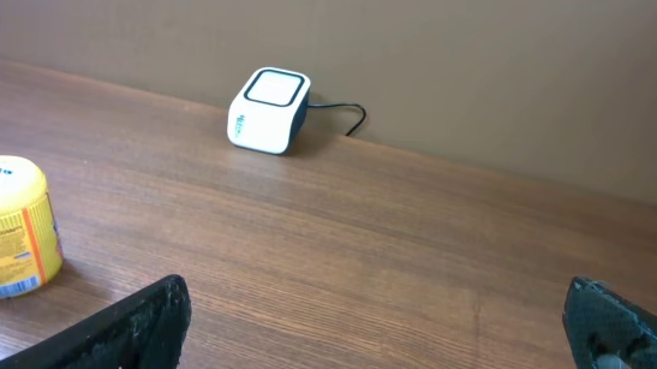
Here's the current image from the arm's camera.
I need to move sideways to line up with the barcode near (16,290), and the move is 10.2 inches to the left.
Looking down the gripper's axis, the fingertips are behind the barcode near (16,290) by 5.4 inches.
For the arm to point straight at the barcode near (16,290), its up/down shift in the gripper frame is 5.3 inches down.
